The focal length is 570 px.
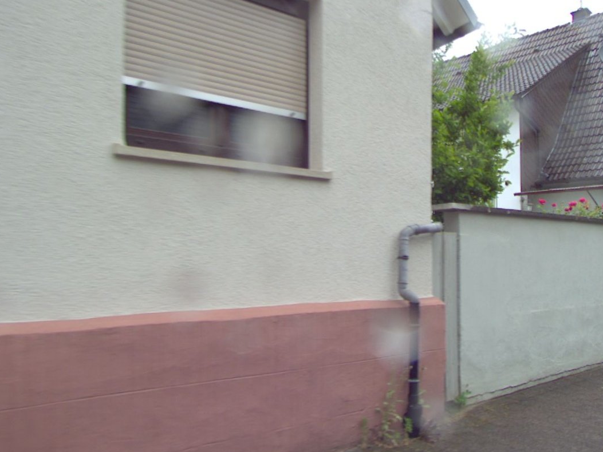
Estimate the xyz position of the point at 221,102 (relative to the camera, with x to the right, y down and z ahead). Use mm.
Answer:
(-538, -806, 3905)

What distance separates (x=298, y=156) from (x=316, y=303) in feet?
3.54

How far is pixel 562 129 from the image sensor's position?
675 inches

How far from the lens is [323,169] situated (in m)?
4.19

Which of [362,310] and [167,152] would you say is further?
[362,310]

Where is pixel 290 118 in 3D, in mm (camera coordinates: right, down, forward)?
(-85, -794, 4387)

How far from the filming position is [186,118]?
719 cm

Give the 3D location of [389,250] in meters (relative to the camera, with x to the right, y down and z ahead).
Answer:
(0.72, 0.19, 4.60)

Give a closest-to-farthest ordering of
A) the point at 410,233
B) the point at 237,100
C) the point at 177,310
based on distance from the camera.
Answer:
the point at 177,310
the point at 237,100
the point at 410,233

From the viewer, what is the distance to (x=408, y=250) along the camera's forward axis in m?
4.75

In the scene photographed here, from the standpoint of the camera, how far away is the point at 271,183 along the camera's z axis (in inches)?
155

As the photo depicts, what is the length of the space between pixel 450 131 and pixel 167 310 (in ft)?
15.7

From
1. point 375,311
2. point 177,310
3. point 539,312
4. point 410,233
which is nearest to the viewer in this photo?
point 177,310

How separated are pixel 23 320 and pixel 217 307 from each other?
1.10 metres

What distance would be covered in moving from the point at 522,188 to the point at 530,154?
995 mm

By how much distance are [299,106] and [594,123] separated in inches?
593

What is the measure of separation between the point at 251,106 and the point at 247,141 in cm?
24

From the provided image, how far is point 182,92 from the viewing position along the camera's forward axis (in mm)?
3699

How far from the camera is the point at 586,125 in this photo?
1661 centimetres

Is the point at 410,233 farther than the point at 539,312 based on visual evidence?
No

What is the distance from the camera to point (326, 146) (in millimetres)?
4237

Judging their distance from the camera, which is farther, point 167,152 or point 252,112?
point 252,112

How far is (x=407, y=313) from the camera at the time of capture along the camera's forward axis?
14.7 ft
